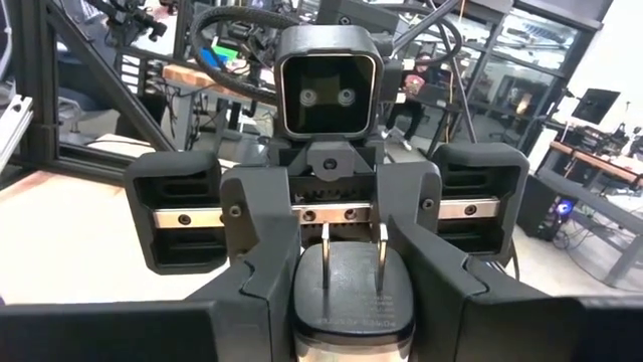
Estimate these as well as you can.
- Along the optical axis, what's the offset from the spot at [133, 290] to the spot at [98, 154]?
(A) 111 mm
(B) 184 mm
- (B) 184 mm
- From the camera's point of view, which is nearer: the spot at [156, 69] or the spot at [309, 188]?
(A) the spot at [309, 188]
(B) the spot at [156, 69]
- (A) the spot at [309, 188]
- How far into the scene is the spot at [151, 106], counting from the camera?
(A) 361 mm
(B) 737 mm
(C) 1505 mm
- (C) 1505 mm
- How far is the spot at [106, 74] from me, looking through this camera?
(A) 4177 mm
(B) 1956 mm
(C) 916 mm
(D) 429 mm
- (D) 429 mm
